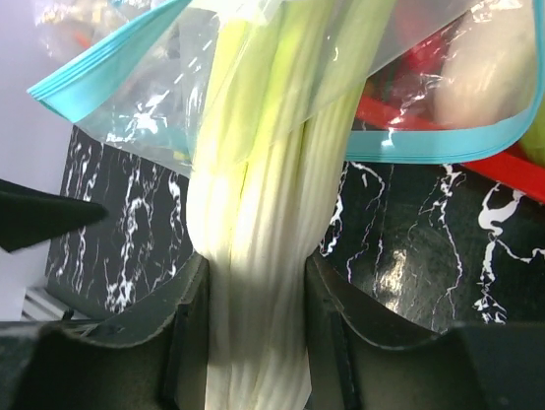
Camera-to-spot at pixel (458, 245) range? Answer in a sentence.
It's 274 mm away.
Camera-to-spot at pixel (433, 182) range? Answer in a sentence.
It's 291 mm away.
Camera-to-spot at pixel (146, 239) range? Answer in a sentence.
It's 495 mm away.
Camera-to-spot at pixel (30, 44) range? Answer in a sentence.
It's 646 mm away.
